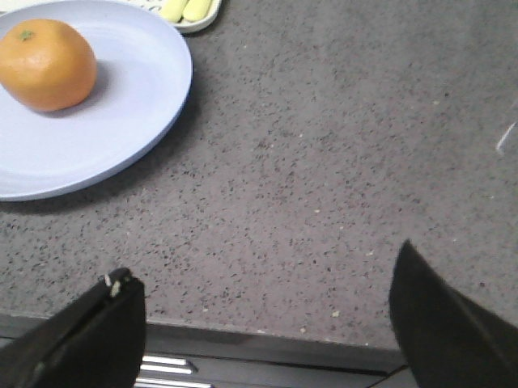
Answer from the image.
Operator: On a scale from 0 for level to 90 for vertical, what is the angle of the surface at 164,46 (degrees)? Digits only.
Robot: 46
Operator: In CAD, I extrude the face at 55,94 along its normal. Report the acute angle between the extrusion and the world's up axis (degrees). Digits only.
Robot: 85
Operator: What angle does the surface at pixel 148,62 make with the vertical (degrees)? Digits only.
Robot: 71
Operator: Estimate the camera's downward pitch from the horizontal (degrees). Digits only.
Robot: 58
